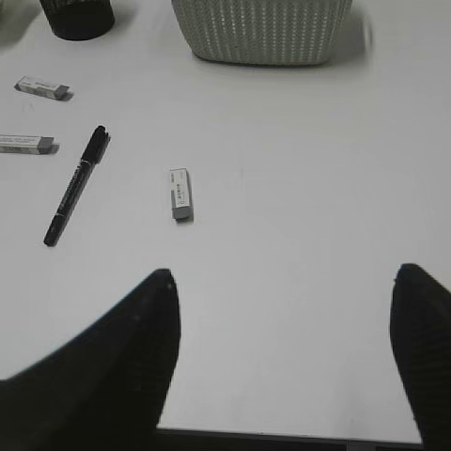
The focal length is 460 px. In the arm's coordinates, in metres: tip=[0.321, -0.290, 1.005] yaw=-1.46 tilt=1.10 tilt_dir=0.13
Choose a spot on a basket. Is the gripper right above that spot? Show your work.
Basket: at (263, 29)
Going straight down, the gripper lands: below the picture
Gap right in the picture ≈ -0.024 m
Gap up in the picture ≈ 0.403 m
Picture right, in the arm's axes = (cos(yaw), sin(yaw)) = (cos(-1.46), sin(-1.46)) = (0.111, -0.994)
Picture up, in the arm's axes = (-sin(yaw), cos(yaw)) = (0.994, 0.111)
Move = gap right · picture right + gap up · picture up = -0.024 · (0.111, -0.994) + 0.403 · (0.994, 0.111) = (0.398, 0.069) m
Target = tip + move = (0.321, -0.290) + (0.398, 0.069) = (0.719, -0.221) m
Length of the move = √(0.398² + 0.069²) = 0.404 m
Lined up (within 0.02 m)? 0.404 ≥ 0.02, so no
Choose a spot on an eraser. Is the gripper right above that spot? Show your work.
Eraser: at (179, 194)
Going straight down, the gripper lands: below the picture
Gap right in the picture ≈ -0.098 m
Gap up in the picture ≈ 0.213 m
Picture right, in the arm's axes = (cos(yaw), sin(yaw)) = (cos(-1.46), sin(-1.46)) = (0.111, -0.994)
Picture up, in the arm's axes = (-sin(yaw), cos(yaw)) = (0.994, 0.111)
Move = gap right · picture right + gap up · picture up = -0.098 · (0.111, -0.994) + 0.213 · (0.994, 0.111) = (0.201, 0.121) m
Target = tip + move = (0.321, -0.290) + (0.201, 0.121) = (0.522, -0.169) m
Length of the move = √(0.201² + 0.121²) = 0.235 m
Lined up (within 0.02 m)? 0.235 ≥ 0.02, so no
